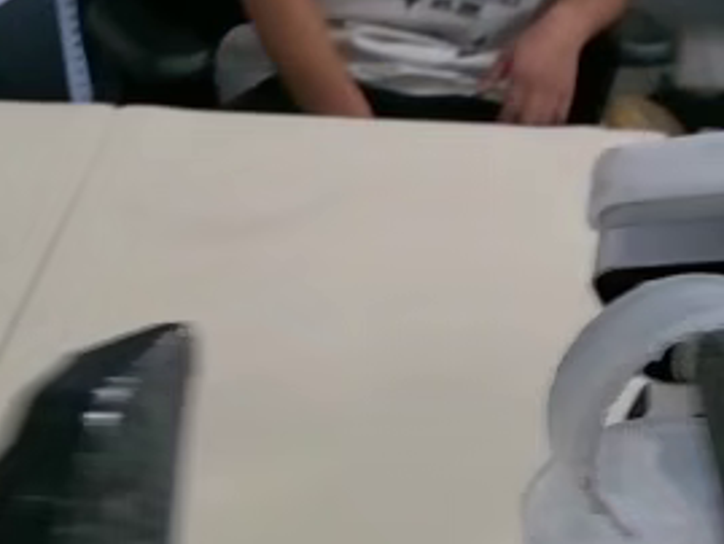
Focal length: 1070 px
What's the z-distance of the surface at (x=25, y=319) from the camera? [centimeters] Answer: 51.0 cm.
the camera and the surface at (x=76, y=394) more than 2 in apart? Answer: Yes.
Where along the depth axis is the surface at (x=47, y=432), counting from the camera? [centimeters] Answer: 7.7 cm.
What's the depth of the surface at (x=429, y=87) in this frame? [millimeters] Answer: 1199 mm.
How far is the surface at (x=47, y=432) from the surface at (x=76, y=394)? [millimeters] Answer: 5 mm.
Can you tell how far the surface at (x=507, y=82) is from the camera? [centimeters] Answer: 118.9 cm.
